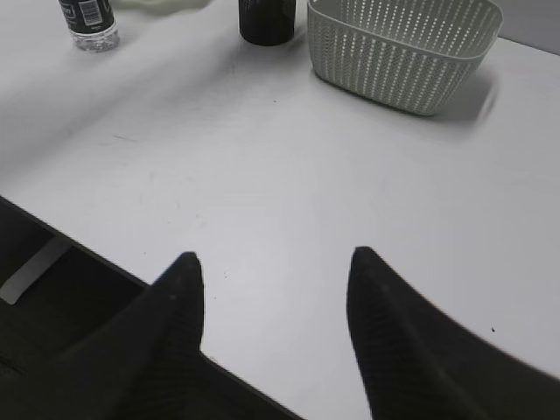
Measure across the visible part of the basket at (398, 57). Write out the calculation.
True span ≈ 19.2 cm
Edges: (311, 58), (484, 58)
Span in pixels = 484 - 311 = 173 px
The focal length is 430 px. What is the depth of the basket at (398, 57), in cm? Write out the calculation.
Depth = focal length · true span / span in pixels = 430 · 19.2 / 173 = 47.7 cm
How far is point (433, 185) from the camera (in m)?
0.433
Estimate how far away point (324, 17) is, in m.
0.467
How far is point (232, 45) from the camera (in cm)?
57.8
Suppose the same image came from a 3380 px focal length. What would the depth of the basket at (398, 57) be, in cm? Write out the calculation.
Depth = focal length · true span / span in pixels = 3380 · 19.2 / 173 = 375.1 cm
